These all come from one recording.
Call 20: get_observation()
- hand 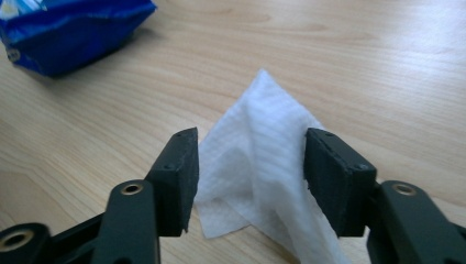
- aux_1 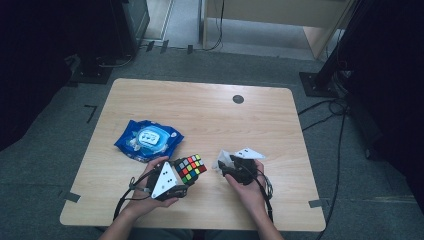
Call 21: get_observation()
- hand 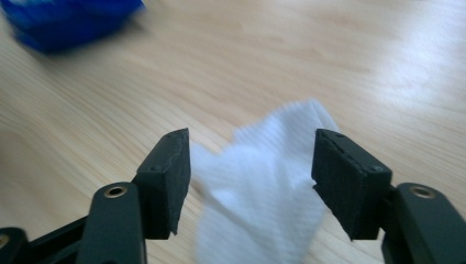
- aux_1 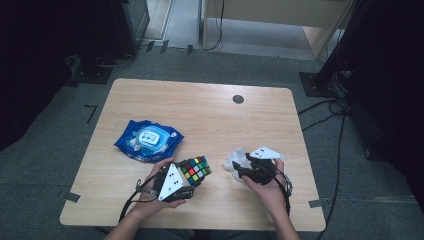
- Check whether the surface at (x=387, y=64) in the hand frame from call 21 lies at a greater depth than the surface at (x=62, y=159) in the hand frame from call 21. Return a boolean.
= true
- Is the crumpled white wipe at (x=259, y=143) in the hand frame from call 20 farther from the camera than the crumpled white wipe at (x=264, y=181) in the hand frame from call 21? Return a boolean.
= false
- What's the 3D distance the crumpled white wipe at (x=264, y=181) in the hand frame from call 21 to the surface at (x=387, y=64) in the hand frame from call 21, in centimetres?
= 15.7
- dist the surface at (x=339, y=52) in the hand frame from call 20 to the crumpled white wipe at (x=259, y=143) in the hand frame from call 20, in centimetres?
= 12.8
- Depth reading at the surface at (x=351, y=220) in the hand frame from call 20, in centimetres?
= 7.1
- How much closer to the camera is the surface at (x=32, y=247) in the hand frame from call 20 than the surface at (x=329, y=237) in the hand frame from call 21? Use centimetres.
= 8.8
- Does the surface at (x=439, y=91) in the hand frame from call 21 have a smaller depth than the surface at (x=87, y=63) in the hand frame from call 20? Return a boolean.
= true
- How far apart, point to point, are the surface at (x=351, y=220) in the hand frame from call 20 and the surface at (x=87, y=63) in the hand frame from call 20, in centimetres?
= 24.8
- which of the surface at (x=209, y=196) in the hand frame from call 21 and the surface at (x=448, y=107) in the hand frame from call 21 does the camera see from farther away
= surface at (x=448, y=107) in the hand frame from call 21
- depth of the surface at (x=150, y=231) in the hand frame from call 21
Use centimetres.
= 7.3
